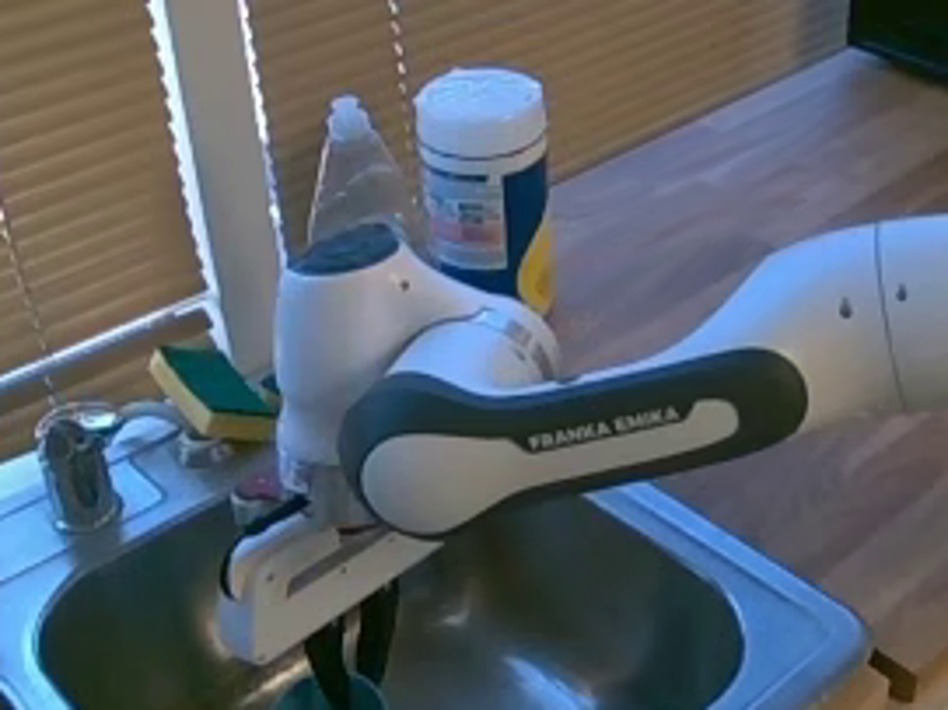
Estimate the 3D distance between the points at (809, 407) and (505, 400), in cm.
16.4
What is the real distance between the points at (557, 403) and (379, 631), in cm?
32.7
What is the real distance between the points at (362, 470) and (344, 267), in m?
0.13
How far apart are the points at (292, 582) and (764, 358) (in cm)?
35.0
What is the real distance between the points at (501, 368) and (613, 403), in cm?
9.3
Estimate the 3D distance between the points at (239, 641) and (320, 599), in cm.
5.8
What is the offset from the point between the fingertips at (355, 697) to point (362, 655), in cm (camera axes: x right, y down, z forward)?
0.5, -3.0, -0.2
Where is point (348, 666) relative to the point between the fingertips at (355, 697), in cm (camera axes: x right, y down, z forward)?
0.1, -3.3, -3.4
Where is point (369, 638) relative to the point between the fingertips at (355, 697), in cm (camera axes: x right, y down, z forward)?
1.2, -4.6, -1.3
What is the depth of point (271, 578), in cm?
86.2
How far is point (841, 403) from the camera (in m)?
0.77
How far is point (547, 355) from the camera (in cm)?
86.0
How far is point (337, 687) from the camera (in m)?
0.96
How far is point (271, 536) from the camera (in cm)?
87.3
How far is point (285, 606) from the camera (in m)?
0.88
